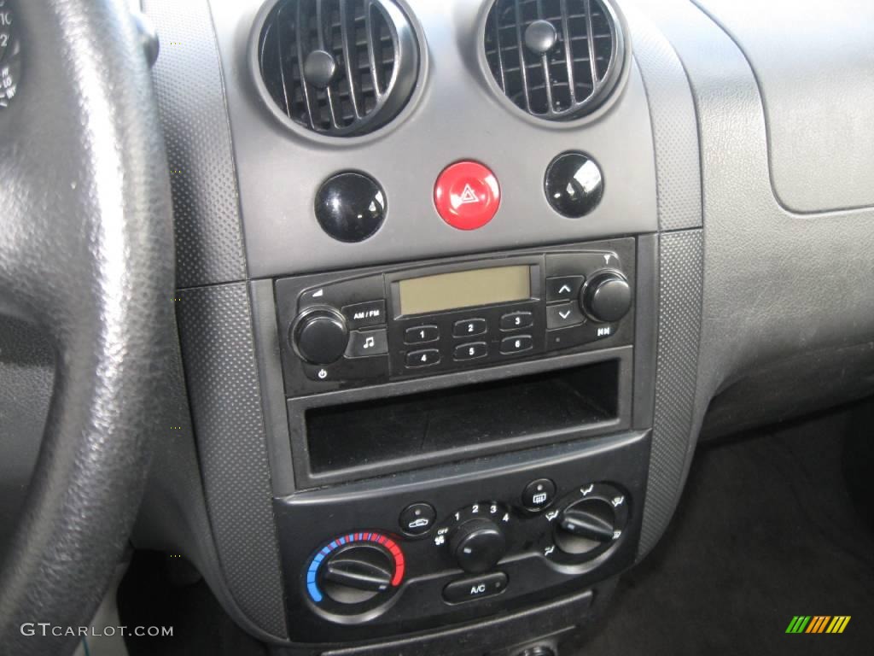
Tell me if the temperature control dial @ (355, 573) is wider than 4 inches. No.
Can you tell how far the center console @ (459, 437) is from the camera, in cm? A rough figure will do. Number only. 66
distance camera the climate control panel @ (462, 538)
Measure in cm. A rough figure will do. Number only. 66
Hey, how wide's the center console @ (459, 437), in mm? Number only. 269
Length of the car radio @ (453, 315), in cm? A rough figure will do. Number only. 17
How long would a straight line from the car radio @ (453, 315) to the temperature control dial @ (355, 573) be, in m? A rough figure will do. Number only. 0.15
